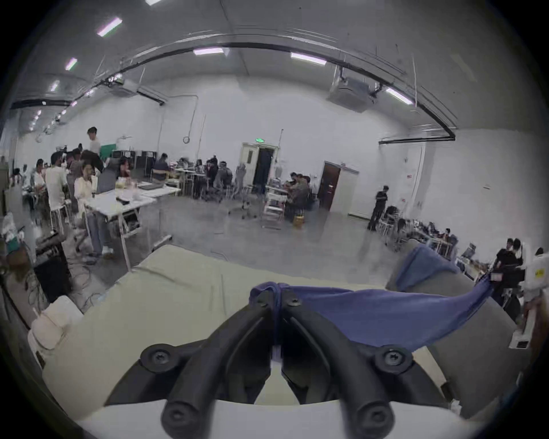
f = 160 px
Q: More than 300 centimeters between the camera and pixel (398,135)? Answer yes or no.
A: Yes
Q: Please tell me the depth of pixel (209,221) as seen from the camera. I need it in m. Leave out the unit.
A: 3.104
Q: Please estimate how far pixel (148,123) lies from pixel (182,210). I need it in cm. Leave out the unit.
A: 680.1
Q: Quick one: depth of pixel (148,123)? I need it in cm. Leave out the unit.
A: 570.3
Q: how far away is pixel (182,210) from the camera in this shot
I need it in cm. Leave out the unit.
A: 335.6
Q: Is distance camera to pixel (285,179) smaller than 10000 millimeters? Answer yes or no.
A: Yes
